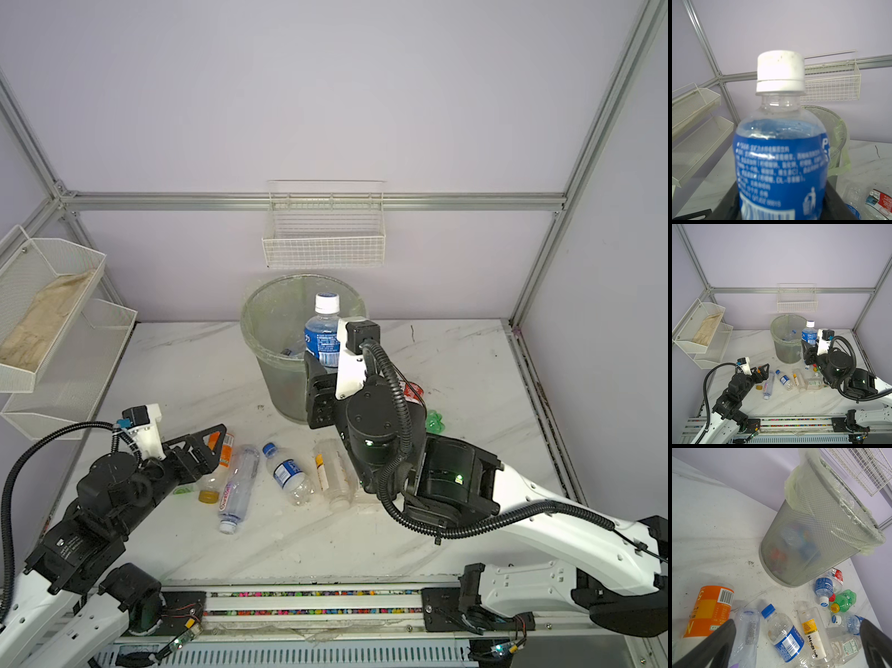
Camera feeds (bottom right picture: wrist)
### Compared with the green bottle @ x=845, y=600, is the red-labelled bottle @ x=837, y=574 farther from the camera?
Yes

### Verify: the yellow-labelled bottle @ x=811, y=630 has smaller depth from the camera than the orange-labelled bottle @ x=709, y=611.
No

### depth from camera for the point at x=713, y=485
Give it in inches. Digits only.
18.6

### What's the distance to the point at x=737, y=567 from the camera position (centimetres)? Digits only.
35.8

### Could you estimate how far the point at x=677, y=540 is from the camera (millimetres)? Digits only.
319

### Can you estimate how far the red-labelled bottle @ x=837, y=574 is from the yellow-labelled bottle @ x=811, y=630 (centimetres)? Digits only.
29.7

